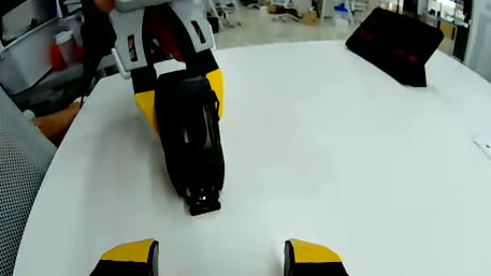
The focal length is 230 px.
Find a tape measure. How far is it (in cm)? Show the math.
Position in the image: (191, 138)
Edge pixels: (180, 71), (204, 213)
Span in pixels = √((204 - 180)² + (213 - 71)²) = 144 px
Real span ≈ 11.1 cm
Distance from the camera = focal length × real span / span in pixels = 230 × 11.1 / 144 = 17.7 cm
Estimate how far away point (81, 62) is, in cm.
94.8
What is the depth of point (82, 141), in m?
0.274
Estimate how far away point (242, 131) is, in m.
0.243
